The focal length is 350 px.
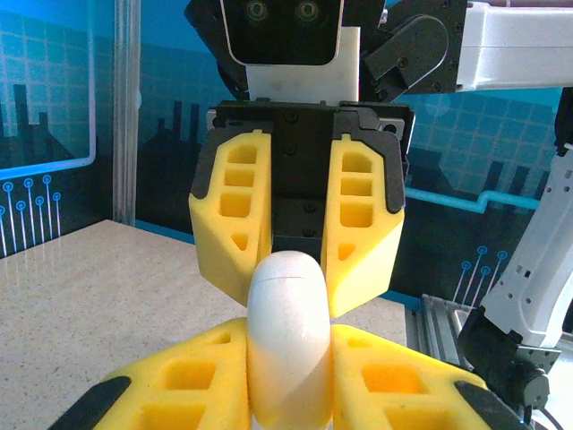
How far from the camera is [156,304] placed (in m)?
0.561

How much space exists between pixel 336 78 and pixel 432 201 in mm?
586

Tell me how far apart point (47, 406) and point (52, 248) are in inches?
15.25

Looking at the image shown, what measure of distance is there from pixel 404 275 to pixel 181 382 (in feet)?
2.363

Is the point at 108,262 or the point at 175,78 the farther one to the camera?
the point at 175,78

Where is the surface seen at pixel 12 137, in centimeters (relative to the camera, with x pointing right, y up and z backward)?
(-46.6, 13.1, -58.6)

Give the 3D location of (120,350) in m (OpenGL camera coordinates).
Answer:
(-0.218, -0.179, -0.454)

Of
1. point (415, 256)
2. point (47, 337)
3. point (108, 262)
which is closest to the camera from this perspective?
point (47, 337)

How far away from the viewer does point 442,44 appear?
20.8 cm

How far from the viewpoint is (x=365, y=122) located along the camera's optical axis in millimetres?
140

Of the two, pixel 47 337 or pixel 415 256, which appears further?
pixel 415 256

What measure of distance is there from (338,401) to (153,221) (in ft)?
2.888

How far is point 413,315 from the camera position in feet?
2.230

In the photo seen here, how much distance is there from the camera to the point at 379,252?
0.107 m

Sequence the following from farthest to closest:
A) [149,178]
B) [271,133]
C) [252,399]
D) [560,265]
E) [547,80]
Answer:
[149,178], [560,265], [547,80], [271,133], [252,399]

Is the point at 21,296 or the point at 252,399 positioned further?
the point at 21,296

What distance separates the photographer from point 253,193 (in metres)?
0.117

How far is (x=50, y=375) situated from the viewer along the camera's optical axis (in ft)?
1.315

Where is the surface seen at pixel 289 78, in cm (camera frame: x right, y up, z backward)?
(0.1, 6.2, -15.8)

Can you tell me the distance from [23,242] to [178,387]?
74.5cm

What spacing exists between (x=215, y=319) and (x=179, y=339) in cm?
7.0

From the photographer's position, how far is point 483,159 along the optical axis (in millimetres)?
637

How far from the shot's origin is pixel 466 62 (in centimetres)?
23.2
